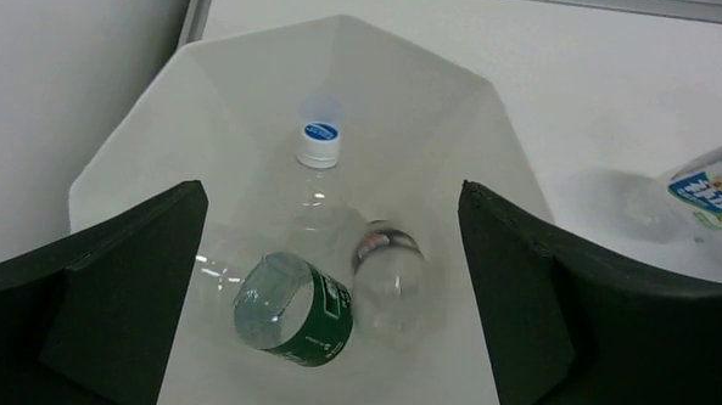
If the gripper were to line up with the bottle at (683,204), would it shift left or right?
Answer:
It's right for the bottle at (683,204).
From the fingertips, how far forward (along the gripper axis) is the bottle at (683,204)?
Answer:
The bottle at (683,204): 149 mm.
